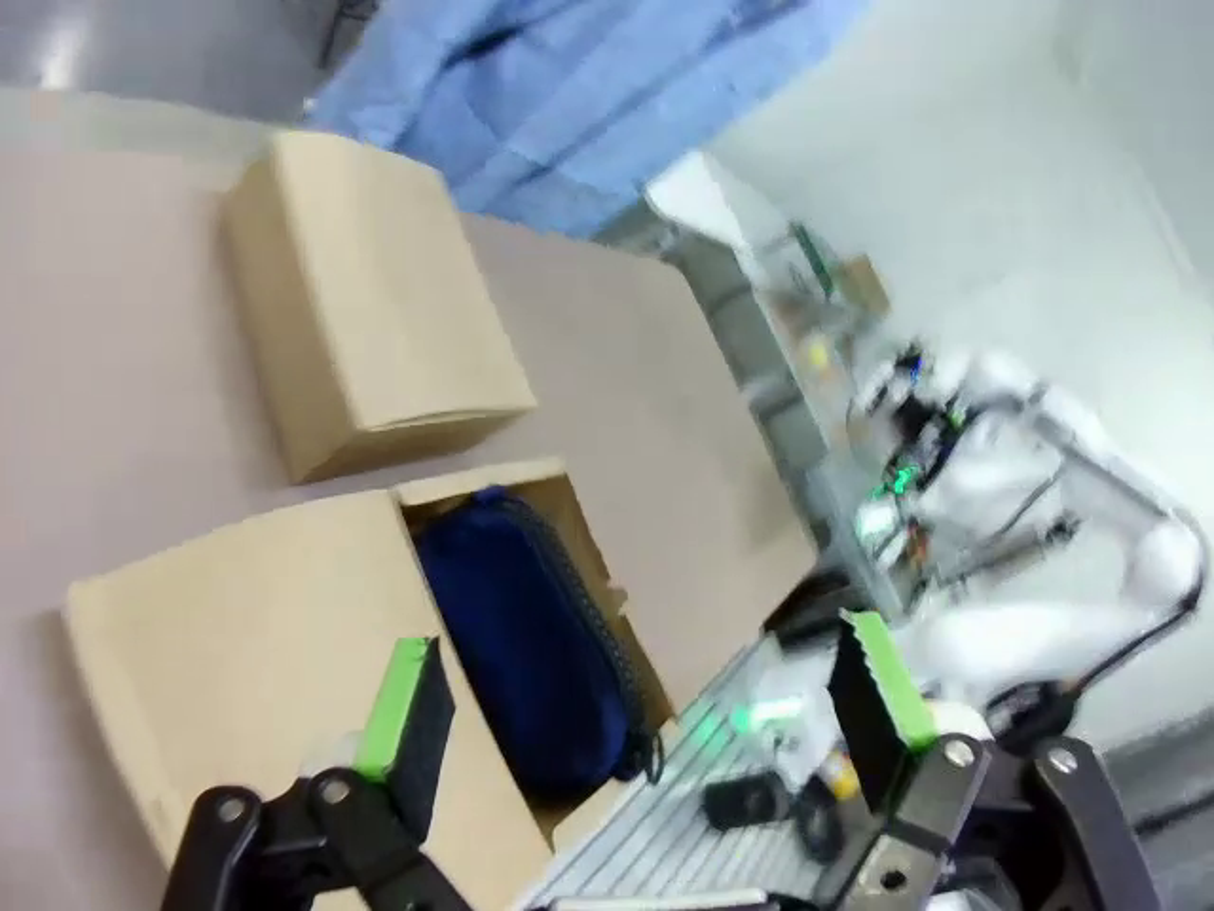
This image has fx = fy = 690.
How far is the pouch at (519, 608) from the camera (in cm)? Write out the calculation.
True size ≈ 21.1 cm
Edges: (469, 500), (601, 786)
Size in the image = √((601 − 469)² + (786 − 500)²) = 315 px
Depth = focal length × true size / size in the image = 690 × 21.1 / 315 = 46.2 cm
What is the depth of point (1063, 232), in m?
2.57
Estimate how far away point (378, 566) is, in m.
0.36
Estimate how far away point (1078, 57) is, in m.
2.33
